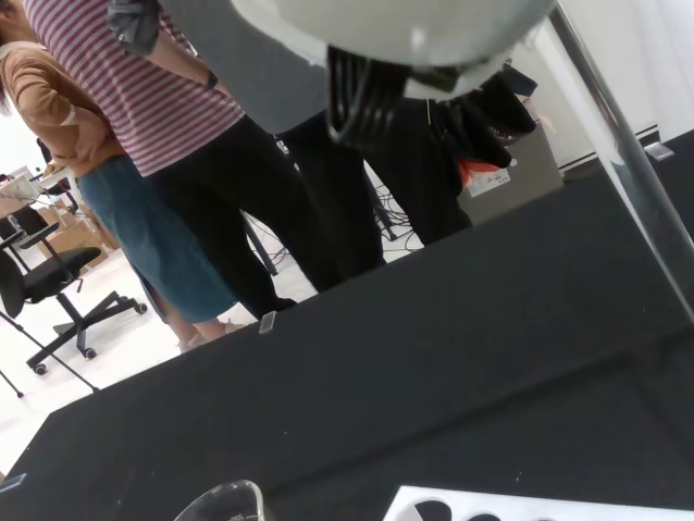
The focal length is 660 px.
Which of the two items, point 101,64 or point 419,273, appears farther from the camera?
point 101,64

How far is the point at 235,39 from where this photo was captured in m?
1.38

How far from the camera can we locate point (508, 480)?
438mm

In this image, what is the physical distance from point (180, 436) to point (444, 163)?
112.7 centimetres

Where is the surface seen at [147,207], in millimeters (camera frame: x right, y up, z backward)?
(-640, 171, -2142)

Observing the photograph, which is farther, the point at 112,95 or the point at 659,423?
the point at 112,95

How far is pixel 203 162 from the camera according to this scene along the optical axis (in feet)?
5.82

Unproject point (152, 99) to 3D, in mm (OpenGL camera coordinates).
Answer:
(-487, 405, -1680)

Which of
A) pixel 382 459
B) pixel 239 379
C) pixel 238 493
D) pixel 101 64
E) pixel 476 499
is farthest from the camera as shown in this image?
pixel 101 64

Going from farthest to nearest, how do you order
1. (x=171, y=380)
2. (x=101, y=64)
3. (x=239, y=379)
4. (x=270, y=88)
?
(x=101, y=64) → (x=270, y=88) → (x=171, y=380) → (x=239, y=379)

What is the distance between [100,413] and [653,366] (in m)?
0.66

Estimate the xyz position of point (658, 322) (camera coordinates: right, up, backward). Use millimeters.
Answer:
(234, -47, -501)

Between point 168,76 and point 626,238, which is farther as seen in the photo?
point 168,76

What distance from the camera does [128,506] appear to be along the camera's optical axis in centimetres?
62.9

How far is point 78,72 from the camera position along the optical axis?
165.2cm

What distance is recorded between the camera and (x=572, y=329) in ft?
1.78

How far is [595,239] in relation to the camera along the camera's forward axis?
0.65 meters

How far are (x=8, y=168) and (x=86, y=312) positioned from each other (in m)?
5.05

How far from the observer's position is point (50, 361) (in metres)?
3.73

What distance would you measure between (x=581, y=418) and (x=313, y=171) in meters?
1.25

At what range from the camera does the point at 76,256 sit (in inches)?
135.94

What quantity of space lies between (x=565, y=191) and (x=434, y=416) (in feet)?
1.19

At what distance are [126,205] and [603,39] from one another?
1606 millimetres
